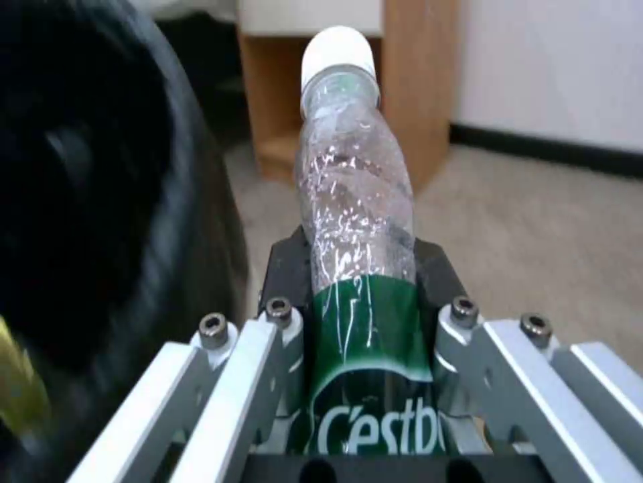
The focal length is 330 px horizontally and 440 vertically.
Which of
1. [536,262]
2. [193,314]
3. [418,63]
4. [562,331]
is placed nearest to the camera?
[193,314]

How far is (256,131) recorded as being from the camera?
848mm

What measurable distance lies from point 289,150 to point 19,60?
58.6cm

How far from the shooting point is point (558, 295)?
497 millimetres

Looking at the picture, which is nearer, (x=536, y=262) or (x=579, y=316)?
(x=579, y=316)

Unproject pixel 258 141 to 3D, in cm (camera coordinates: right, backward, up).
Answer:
(-16.9, -85.8, 20.1)

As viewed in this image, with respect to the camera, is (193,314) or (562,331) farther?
(562,331)

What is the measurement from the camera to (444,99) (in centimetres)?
79.4

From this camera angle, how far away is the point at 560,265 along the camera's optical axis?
53.8cm

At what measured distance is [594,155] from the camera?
72.5cm

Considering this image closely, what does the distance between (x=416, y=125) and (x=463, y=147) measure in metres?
0.259

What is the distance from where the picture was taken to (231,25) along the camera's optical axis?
844 millimetres

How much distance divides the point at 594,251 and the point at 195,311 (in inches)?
25.60

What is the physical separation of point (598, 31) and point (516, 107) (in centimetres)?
17.5

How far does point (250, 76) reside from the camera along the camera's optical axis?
79.8cm

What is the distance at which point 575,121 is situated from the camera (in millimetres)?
731

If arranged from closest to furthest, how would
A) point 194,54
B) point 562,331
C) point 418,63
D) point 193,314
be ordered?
point 193,314, point 562,331, point 418,63, point 194,54

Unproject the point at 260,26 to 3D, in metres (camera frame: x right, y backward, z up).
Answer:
(-0.129, -0.684, 0.341)

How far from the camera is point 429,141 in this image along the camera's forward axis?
76.3cm

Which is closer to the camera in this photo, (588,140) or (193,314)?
(193,314)

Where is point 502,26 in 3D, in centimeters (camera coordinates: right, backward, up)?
(41.9, -75.4, 37.8)

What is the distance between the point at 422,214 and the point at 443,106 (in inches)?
9.71

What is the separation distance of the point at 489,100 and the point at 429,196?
283 millimetres
